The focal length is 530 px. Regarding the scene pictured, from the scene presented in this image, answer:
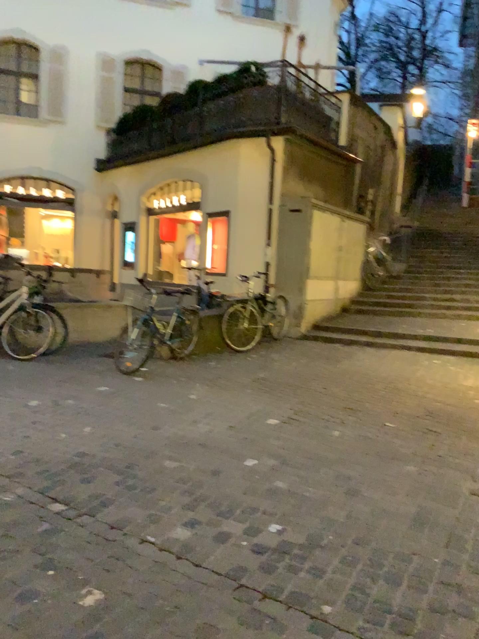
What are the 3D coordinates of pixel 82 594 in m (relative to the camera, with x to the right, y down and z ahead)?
(-0.62, 1.12, 2.10)

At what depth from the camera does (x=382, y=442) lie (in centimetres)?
390

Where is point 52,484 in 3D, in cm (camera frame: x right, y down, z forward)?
(-108, 100, 306)

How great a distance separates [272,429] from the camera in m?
4.11

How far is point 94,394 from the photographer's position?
483 centimetres

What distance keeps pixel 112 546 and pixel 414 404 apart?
10.6ft

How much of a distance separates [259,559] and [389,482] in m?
1.18

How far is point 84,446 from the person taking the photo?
11.9ft

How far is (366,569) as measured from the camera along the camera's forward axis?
7.73 feet

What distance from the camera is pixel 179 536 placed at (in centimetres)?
256

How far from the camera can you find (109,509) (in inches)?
110

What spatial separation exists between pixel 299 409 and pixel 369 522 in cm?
188

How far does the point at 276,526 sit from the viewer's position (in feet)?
8.80

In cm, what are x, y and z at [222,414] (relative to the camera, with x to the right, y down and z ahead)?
(-14, 85, 443)

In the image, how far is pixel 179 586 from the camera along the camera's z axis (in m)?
2.19

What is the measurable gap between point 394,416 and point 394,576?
227 cm
